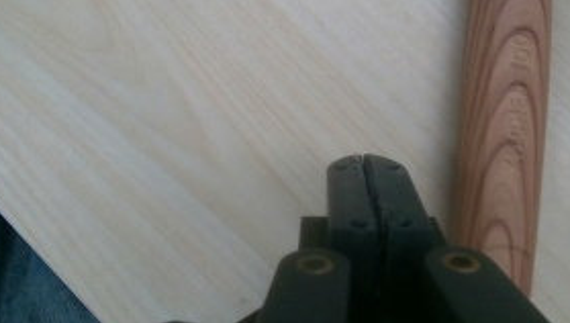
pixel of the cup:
Not in the image
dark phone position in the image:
Can't see any dark phone
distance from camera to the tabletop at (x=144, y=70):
0.140 metres
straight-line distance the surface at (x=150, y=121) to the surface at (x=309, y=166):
0.051 metres
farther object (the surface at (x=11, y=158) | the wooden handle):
The surface at (x=11, y=158)
